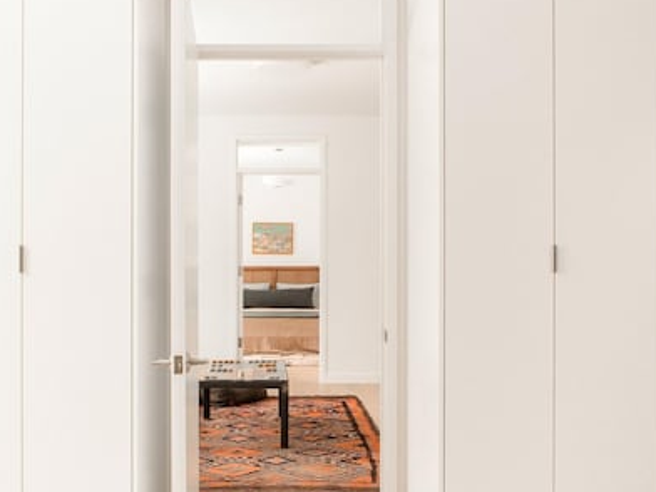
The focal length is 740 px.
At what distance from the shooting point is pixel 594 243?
248 centimetres

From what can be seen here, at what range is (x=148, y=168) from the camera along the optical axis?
8.23 feet

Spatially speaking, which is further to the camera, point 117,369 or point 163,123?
point 163,123

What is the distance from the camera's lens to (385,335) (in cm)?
302

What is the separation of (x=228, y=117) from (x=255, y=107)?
43 cm

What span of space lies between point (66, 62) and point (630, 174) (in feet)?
6.17

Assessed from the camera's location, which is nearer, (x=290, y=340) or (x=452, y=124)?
(x=452, y=124)

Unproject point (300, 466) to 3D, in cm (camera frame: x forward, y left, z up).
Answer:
(412, 16, -124)

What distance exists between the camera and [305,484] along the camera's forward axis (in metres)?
3.77

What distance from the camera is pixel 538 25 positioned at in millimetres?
2472

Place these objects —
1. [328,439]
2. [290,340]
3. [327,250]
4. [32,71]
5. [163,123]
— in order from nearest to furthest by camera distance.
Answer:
[32,71]
[163,123]
[328,439]
[327,250]
[290,340]

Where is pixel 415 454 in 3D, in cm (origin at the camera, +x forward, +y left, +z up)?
(281, -33, -79)

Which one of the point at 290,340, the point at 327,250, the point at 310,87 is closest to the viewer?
the point at 310,87

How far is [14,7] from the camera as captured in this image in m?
2.36

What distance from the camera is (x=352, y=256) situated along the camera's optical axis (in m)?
6.92

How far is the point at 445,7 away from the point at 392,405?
1.53 metres

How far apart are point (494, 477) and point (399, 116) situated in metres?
1.43

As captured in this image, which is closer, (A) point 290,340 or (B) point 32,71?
(B) point 32,71

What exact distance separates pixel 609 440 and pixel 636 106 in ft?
3.60

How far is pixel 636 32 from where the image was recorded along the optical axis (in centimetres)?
250

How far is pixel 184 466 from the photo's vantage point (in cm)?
223

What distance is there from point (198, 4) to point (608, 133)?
239cm

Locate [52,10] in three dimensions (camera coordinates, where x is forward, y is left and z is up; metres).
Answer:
(2.37, 0.90, 0.77)
